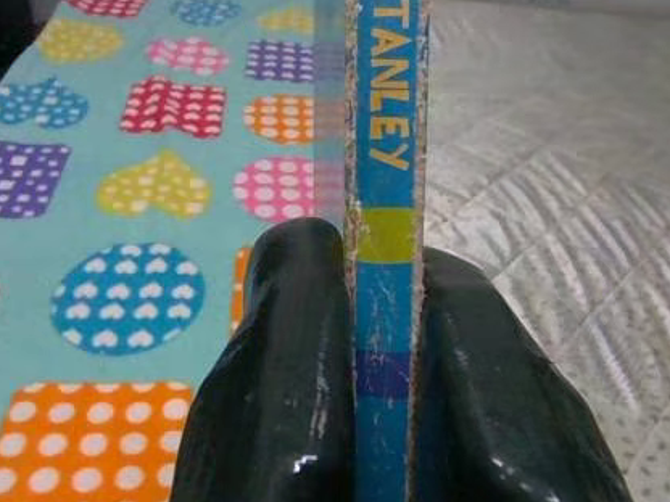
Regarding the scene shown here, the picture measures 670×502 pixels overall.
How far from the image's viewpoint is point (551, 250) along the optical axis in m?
0.687

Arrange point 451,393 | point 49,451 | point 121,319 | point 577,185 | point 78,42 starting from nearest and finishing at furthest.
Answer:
point 451,393 < point 49,451 < point 121,319 < point 577,185 < point 78,42

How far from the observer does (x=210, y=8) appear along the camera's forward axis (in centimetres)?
107.0

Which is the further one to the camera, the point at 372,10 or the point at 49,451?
the point at 49,451

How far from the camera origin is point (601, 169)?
0.827 meters

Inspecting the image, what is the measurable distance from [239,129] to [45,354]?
0.385 m

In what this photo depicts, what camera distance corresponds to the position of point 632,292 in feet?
2.129

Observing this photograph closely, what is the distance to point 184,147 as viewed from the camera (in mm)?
758

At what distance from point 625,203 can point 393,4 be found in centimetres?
78.0

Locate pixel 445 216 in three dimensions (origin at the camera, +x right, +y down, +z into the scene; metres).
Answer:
(0.120, -0.038, 0.715)

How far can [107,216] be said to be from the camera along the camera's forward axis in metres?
0.650

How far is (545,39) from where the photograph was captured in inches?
46.42

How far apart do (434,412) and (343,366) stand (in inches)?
0.42

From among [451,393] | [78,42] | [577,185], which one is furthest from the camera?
[78,42]

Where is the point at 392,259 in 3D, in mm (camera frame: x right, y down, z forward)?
(6, 1, 69)

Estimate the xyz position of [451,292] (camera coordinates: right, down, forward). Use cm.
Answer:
(1.4, 0.5, 7.6)

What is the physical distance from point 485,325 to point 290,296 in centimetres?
2.2

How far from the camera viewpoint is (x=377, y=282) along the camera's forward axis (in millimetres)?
69

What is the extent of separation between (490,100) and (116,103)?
520 mm

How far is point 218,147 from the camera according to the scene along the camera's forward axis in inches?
30.18

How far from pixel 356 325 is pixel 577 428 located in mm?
24

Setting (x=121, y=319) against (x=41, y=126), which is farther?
(x=41, y=126)

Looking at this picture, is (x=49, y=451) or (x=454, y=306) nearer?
(x=454, y=306)
